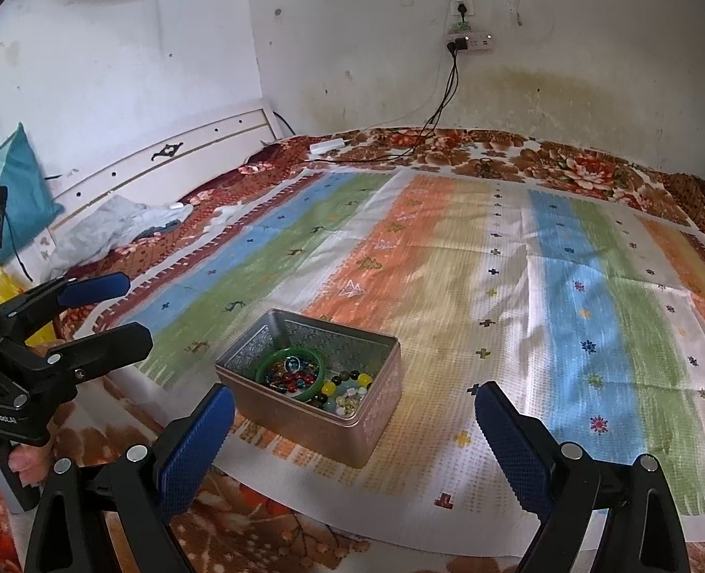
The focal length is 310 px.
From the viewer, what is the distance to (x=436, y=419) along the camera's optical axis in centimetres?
24.7

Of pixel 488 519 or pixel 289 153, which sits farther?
pixel 289 153

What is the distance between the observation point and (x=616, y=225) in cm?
53.5

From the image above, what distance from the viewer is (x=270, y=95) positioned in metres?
1.302

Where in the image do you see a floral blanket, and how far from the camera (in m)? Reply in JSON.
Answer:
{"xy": [260, 546], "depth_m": 0.164}

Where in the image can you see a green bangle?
[263, 368]

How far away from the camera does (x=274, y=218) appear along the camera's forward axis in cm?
70.1

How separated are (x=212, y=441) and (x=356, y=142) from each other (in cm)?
125.7

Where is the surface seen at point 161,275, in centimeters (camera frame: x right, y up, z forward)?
(-38.5, 2.8, 54.4)

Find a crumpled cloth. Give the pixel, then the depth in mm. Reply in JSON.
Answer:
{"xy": [118, 226], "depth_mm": 685}

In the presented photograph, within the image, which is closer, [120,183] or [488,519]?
[488,519]

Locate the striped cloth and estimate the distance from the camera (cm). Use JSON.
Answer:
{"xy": [539, 287], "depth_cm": 38.4}

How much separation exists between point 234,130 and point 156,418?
1.277 meters

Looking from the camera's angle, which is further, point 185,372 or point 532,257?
point 532,257

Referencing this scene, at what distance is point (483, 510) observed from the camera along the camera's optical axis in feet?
0.544

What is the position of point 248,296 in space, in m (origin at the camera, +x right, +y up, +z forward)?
(-0.153, -0.013, 0.445)

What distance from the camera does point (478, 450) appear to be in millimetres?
208

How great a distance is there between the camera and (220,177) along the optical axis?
3.489ft

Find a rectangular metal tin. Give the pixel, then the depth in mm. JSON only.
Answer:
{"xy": [280, 419], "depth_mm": 233}

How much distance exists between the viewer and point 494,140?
0.952 metres

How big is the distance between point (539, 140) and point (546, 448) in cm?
116.5

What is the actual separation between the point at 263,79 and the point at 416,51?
0.774 meters

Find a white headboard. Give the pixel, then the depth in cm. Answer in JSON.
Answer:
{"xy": [158, 160], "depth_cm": 91.8}
